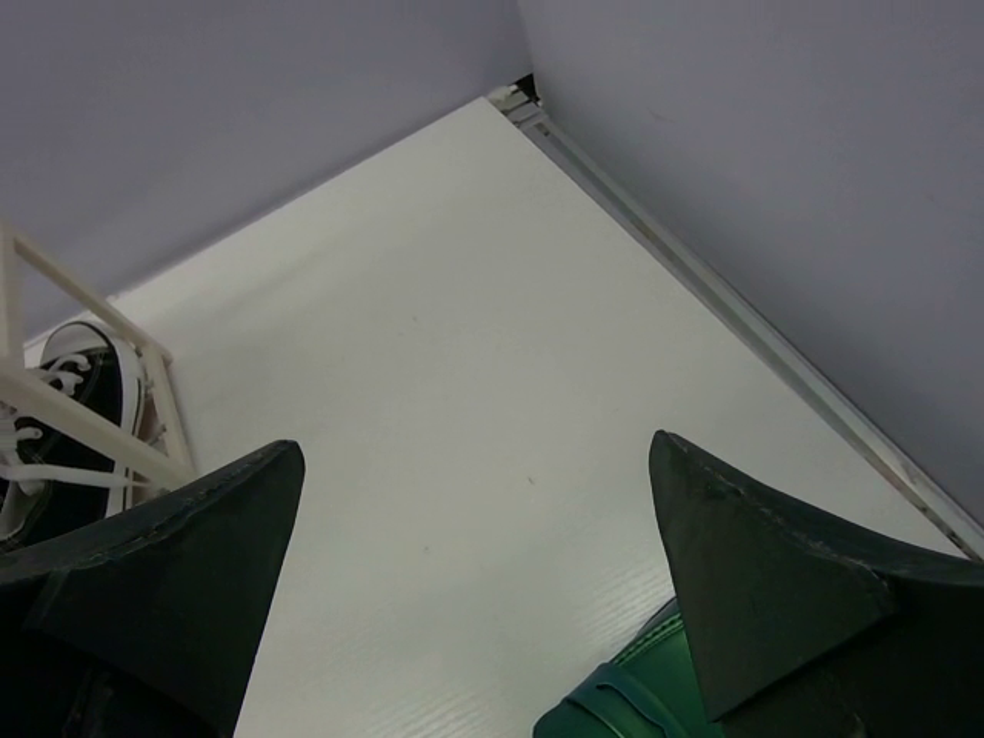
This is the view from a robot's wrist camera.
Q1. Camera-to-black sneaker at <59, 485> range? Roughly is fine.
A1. 44 cm

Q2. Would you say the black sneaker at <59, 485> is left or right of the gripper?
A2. left

